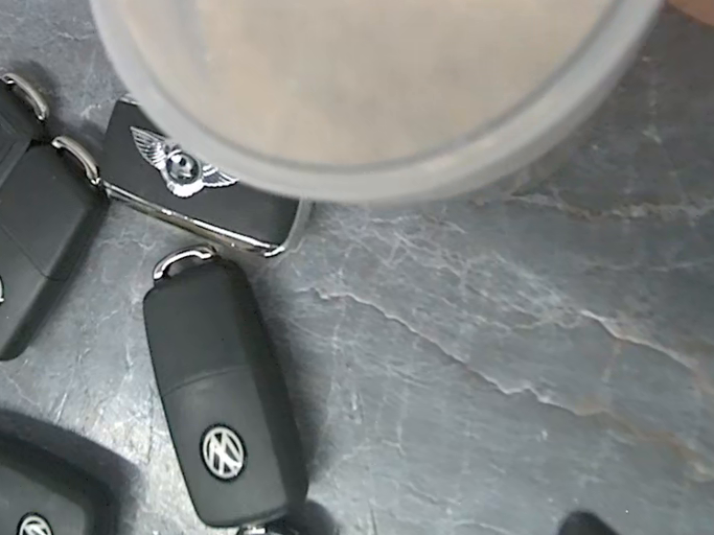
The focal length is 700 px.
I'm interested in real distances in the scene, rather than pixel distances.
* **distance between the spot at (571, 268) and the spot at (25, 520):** 168 millimetres
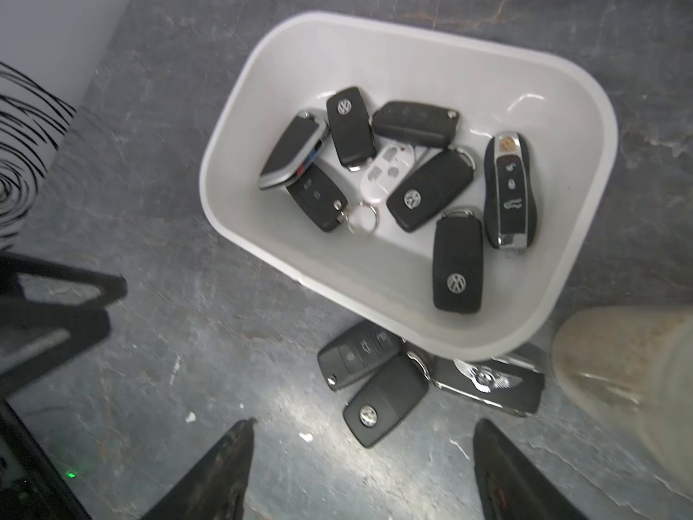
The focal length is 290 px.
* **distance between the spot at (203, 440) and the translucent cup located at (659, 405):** 311 millimetres
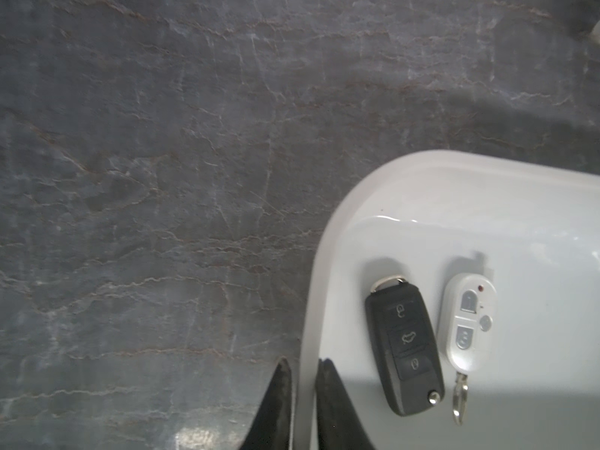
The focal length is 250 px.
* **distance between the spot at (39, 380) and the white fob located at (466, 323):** 234 millimetres
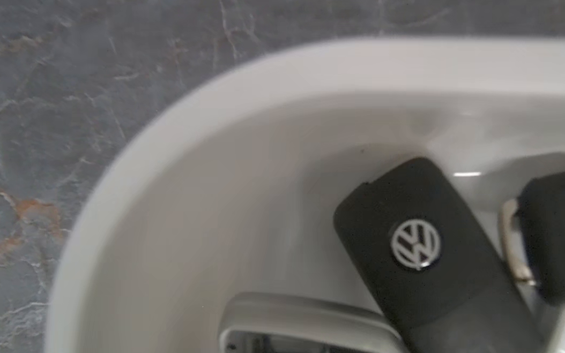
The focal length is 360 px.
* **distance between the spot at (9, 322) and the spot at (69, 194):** 55 millimetres
